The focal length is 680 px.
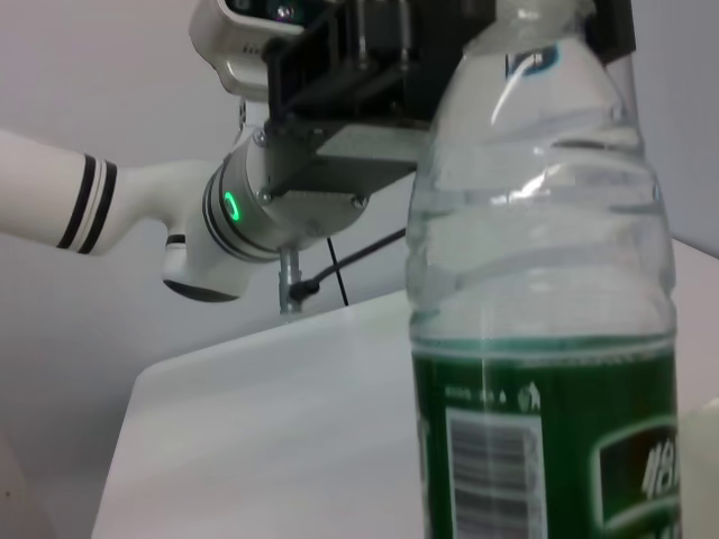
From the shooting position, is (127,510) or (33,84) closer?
(127,510)

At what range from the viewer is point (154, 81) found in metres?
0.665

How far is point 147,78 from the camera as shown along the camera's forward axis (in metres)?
0.662

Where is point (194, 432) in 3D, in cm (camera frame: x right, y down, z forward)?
(-14.8, 13.9, 59.0)

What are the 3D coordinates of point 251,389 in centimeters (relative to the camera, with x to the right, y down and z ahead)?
(-10.9, 11.1, 64.0)

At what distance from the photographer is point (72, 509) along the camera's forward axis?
0.794m

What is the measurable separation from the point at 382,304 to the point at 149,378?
0.838 feet

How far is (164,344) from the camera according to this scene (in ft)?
2.476

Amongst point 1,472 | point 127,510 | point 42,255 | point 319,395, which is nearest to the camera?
point 127,510

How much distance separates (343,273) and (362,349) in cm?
14.8

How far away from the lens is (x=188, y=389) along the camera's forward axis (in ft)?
2.192

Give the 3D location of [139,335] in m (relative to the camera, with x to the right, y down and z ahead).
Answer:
(-0.247, 0.070, 0.745)

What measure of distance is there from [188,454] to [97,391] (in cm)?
24.3

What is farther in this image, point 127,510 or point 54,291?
point 54,291

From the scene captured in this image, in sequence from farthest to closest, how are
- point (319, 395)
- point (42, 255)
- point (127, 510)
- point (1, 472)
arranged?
1. point (1, 472)
2. point (42, 255)
3. point (319, 395)
4. point (127, 510)

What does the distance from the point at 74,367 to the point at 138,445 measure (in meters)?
0.193

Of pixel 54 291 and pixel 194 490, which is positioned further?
pixel 54 291

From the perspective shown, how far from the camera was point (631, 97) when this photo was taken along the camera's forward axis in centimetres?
75.2

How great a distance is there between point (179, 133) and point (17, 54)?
156 millimetres

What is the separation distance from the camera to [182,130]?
68.6cm

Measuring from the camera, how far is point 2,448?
0.750 m

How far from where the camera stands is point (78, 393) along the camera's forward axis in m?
0.749

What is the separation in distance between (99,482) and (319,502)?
42.9 cm
